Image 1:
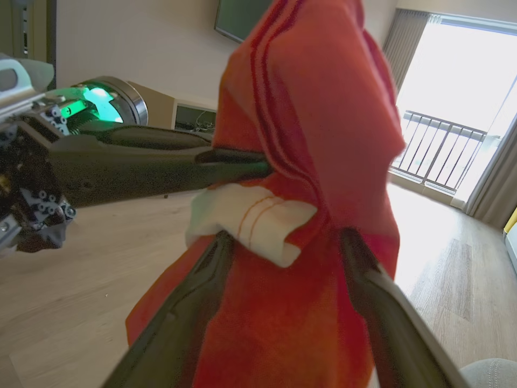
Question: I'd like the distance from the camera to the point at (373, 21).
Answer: 9.8 ft

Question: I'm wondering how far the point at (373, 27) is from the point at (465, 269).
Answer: 9.5 ft

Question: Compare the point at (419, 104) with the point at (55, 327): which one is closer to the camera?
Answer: The point at (55, 327)

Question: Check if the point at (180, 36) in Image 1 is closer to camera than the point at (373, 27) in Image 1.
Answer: Yes

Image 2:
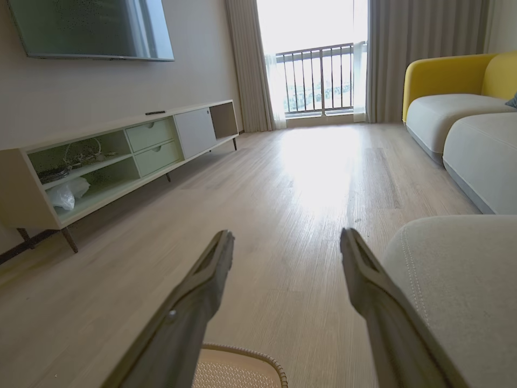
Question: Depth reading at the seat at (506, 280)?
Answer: 1.0 ft

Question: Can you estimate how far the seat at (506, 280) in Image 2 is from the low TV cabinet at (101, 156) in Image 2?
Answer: 5.7 ft

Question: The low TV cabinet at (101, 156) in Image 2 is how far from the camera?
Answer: 5.1 ft

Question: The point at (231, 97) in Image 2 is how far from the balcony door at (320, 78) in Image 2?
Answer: 4.1 ft

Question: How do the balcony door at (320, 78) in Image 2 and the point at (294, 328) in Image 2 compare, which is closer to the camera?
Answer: The point at (294, 328) in Image 2

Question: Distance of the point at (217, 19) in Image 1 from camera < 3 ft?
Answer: No

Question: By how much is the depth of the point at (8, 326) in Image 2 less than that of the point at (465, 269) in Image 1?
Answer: 1.9 ft

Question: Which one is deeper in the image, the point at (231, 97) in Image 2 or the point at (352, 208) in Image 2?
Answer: The point at (231, 97) in Image 2

